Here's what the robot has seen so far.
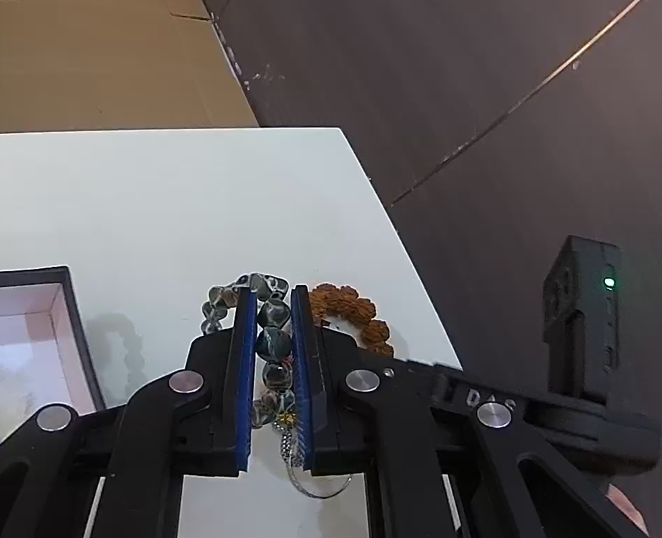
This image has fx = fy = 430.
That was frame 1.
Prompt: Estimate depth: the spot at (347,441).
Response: ~73 millimetres.

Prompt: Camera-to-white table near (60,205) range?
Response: ~203 millimetres.

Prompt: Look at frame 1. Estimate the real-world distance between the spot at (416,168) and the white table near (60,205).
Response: ~650 millimetres.

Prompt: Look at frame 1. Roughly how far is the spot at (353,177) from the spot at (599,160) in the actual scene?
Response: ~422 millimetres.

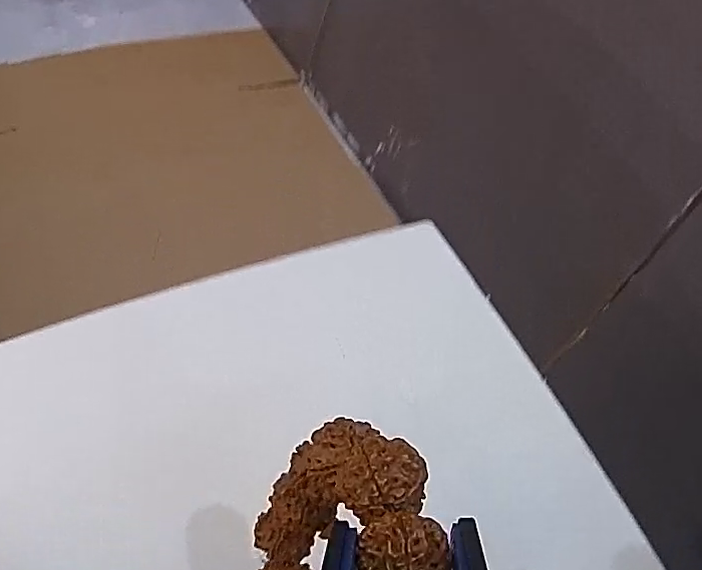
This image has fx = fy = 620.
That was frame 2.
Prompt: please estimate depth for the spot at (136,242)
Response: ~878 millimetres.

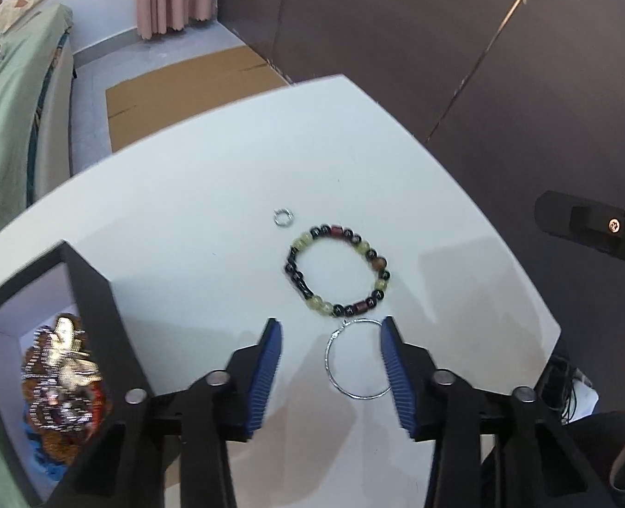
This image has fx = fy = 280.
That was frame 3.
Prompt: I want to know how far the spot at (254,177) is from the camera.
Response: ~205 millimetres.

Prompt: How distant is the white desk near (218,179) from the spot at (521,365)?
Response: ~284 millimetres.

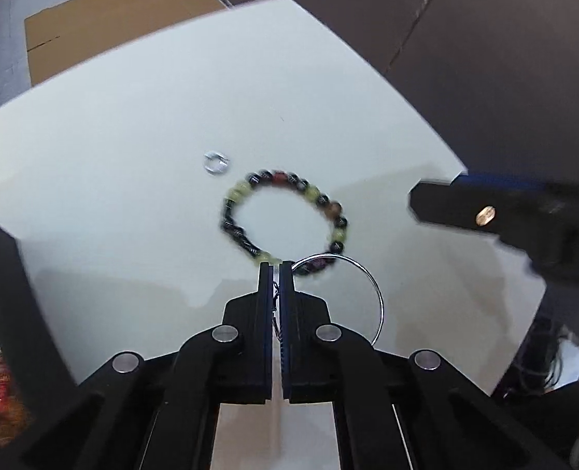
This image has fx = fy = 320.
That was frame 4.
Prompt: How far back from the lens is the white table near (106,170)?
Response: ~159 millimetres.

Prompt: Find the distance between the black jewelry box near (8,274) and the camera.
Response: ~104 millimetres.

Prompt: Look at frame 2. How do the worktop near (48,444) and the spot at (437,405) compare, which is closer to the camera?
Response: The worktop near (48,444).

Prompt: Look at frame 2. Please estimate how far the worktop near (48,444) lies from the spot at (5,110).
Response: ~1022 millimetres.

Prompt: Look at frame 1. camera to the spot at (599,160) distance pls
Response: ~538 millimetres.

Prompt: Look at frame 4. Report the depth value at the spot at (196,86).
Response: ~191 millimetres.

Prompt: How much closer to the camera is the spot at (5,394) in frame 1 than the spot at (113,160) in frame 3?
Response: 37 millimetres.

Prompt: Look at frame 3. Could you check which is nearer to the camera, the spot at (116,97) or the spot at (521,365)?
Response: The spot at (521,365).

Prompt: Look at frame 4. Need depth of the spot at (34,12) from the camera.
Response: ~671 millimetres.

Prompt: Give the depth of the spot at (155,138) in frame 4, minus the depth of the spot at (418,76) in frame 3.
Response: -366 millimetres.

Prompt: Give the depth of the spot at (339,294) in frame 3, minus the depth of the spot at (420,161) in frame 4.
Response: -36 millimetres.

